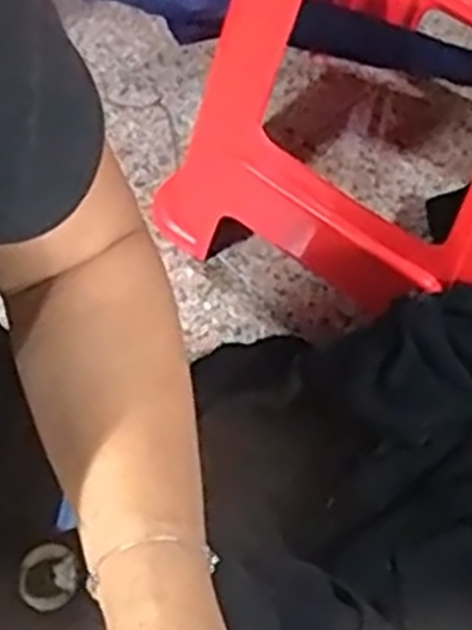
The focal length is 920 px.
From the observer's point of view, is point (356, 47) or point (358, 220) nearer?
point (358, 220)

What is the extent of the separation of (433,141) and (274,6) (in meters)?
0.396

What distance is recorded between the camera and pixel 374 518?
2.349ft

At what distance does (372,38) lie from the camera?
3.088ft

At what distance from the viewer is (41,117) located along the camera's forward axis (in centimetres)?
31.2

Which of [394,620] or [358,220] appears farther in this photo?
[358,220]

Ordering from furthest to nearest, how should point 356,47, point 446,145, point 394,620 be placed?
point 446,145, point 356,47, point 394,620

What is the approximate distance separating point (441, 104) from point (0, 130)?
912 millimetres

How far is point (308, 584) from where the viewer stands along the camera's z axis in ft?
1.586

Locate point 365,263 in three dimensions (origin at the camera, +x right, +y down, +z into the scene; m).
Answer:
(0.119, -0.047, 0.836)

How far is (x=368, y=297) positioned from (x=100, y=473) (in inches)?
21.32

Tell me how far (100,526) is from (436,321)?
468 millimetres

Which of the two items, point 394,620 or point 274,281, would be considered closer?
point 394,620

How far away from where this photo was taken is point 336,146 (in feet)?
3.612

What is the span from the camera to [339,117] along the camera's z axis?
1121 millimetres

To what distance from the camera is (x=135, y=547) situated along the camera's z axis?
1.038 feet

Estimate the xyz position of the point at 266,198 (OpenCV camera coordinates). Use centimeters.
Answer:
(2.9, -10.9, 86.3)

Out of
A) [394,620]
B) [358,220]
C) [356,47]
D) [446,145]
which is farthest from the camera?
[446,145]

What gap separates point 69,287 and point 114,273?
2.0cm

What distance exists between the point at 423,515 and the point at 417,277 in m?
0.223

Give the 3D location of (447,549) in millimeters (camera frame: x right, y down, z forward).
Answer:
(153, 169, 665)

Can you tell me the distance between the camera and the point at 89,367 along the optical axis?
1.196 ft

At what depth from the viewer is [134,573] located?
0.311m
